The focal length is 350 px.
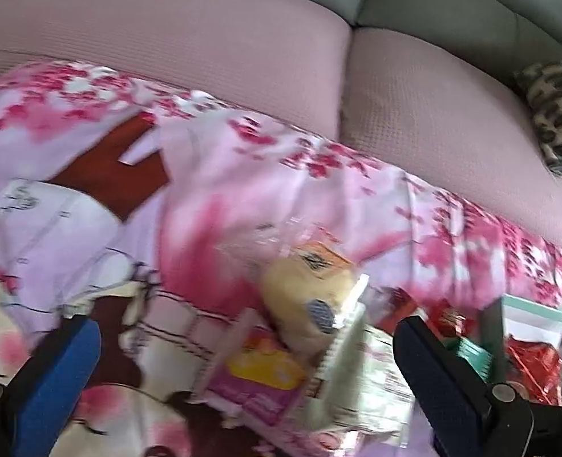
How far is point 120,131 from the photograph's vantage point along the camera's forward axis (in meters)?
0.268

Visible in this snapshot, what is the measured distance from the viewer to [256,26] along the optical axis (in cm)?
50.5

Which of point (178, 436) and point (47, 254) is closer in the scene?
point (178, 436)

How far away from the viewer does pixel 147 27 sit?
1.400 ft

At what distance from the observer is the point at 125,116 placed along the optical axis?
283mm

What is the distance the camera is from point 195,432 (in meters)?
0.165

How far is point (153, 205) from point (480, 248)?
11.84 inches

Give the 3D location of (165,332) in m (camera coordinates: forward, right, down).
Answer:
(0.193, -0.067, 0.062)

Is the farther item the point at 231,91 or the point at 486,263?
the point at 231,91

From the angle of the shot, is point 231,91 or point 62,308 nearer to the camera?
point 62,308

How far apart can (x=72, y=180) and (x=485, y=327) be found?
1.146ft

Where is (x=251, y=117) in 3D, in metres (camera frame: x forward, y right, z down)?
(0.335, -0.028, -0.110)

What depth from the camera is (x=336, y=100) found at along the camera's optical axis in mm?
478

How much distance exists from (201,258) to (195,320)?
0.139 feet

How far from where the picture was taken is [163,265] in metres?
0.213

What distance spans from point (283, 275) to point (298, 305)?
0.065ft

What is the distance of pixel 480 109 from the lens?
512mm

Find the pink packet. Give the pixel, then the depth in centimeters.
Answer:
(258,383), 16.2 centimeters
